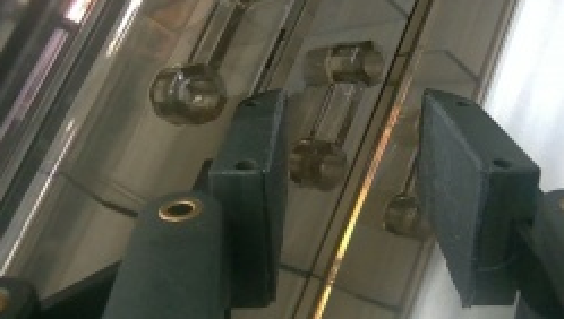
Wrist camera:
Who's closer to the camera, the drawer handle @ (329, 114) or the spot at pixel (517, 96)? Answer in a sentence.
Of the drawer handle @ (329, 114) and the spot at pixel (517, 96), nearest the camera position is the drawer handle @ (329, 114).

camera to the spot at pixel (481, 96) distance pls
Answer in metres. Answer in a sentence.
The spot at pixel (481, 96) is at a depth of 0.142 metres.

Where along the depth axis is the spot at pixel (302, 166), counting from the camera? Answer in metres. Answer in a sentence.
In camera coordinates, the spot at pixel (302, 166) has a depth of 0.102 metres.

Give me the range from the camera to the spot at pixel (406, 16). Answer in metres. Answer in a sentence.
The camera is separated from the spot at pixel (406, 16) by 0.124 metres.

